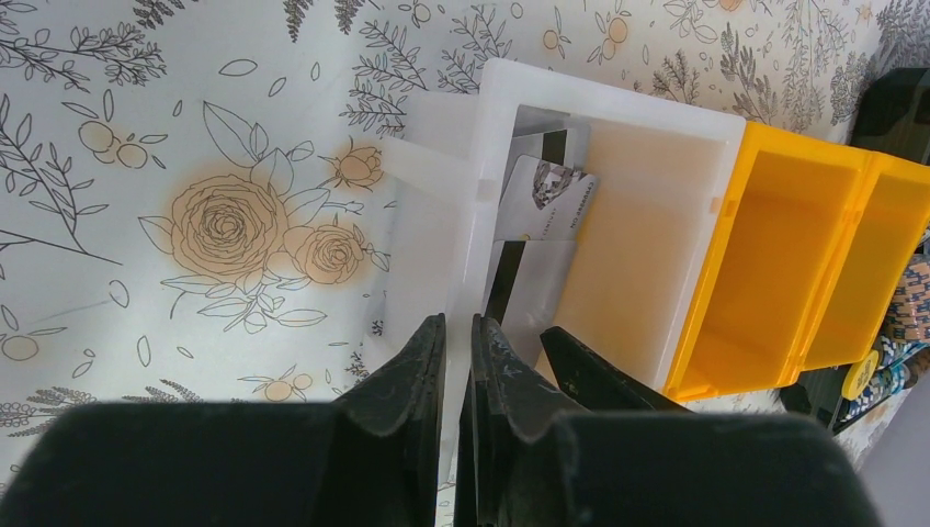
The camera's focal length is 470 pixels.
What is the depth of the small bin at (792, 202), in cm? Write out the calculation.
Actual size ≈ 13.8 cm
Opposite edges: (734, 392), (813, 140)
Size in the image = √((813 − 734)² + (392 − 140)²) = 264 px
Distance from the camera = focal length × actual size / size in the image = 470 × 13.8 / 264 = 24.6 cm
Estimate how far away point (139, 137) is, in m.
0.15
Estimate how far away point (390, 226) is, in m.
0.21
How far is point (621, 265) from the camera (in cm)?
22.1
